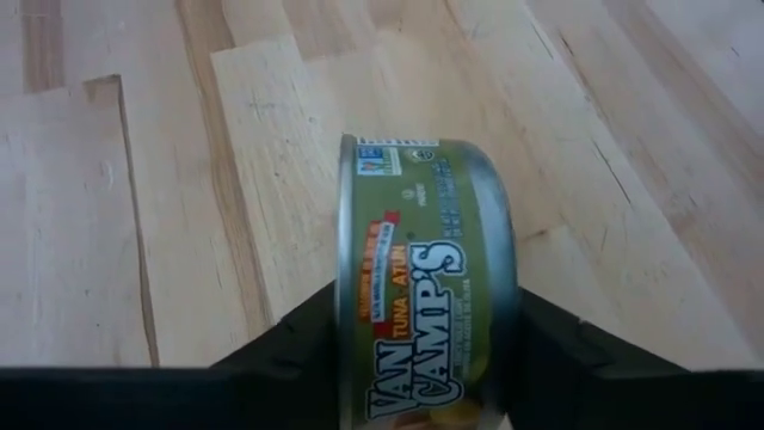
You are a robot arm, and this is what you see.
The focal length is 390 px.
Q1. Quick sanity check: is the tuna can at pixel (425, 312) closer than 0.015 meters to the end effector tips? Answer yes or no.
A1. no

